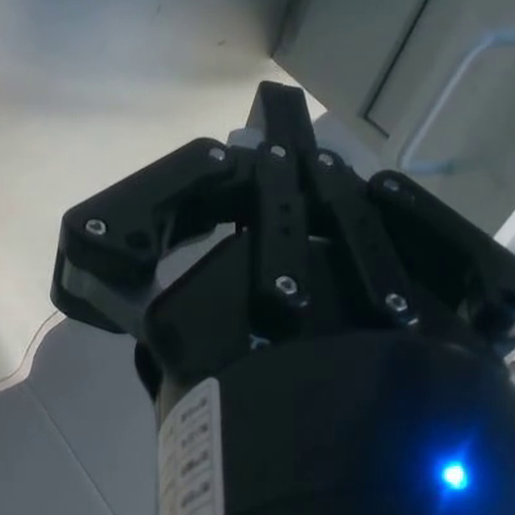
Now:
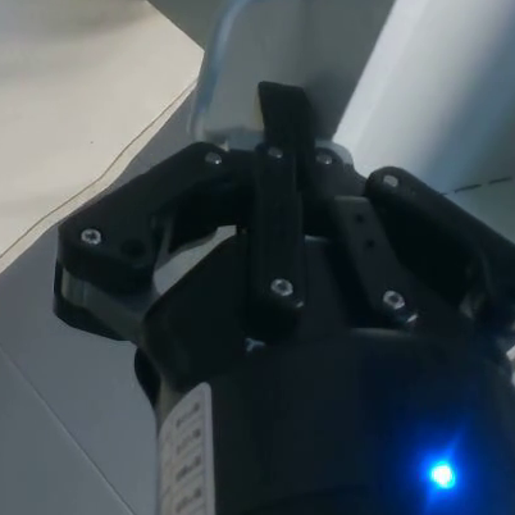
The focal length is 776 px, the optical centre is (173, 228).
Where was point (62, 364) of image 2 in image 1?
[89, 410]
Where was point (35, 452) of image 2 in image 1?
[54, 497]
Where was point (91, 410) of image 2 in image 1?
[115, 460]
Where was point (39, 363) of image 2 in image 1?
[66, 406]
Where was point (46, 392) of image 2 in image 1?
[71, 437]
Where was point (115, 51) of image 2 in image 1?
[235, 103]
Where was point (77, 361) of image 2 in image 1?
[105, 409]
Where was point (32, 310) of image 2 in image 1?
[64, 353]
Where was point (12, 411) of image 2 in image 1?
[35, 453]
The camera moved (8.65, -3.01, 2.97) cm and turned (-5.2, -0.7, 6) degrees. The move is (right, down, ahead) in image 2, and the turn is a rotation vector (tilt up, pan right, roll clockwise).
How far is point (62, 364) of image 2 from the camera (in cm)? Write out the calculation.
Match in image 1: (89, 410)
Lens distortion: small
With the camera's turn undone = (89, 410) rotated by (5.2, 0.7, -6) degrees = (115, 344)
Shift in x = 115 - 62 = 53 px
Pixels from centre = 115 - 173 = -58 px
Depth = (focal length * move right - pixels from centre * move ahead) / shift = (776 * 8.65 - (-58) * 2.97) / 53 = (6712.4 - (-172.26)) / 53 = 6884.66 / 53 = 129.9 cm
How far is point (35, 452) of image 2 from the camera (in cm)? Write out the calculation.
Match in image 1: (54, 497)
Lens distortion: small
With the camera's turn undone = (54, 497) rotated by (5.2, 0.7, -6) degrees = (91, 430)
Shift in x = 91 - 35 = 56 px
Pixels from centre = 91 - 173 = -82 px
Depth = (focal length * move right - pixels from centre * move ahead) / shift = (776 * 8.65 - (-82) * 2.97) / 56 = (6712.4 - (-243.54)) / 56 = 6955.94 / 56 = 124.2 cm
